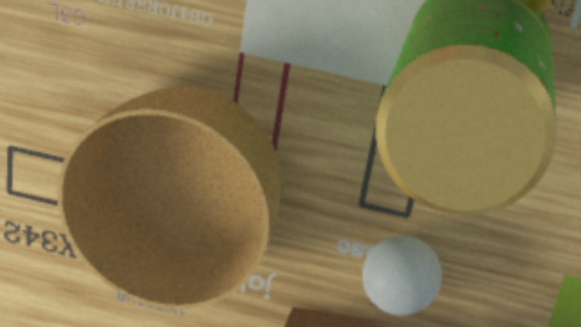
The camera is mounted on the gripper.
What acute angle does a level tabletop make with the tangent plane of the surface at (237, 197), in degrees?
about 0 degrees
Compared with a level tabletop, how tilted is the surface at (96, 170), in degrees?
about 80 degrees
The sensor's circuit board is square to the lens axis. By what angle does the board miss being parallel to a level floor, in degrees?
about 25 degrees
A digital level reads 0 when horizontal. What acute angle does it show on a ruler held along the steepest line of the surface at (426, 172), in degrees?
about 0 degrees
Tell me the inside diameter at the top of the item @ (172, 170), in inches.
about 3.9 inches
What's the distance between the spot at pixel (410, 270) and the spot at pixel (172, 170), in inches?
about 5.2 inches
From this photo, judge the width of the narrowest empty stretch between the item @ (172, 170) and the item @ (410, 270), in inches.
about 1.9 inches
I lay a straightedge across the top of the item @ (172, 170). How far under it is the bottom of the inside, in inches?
about 1.8 inches
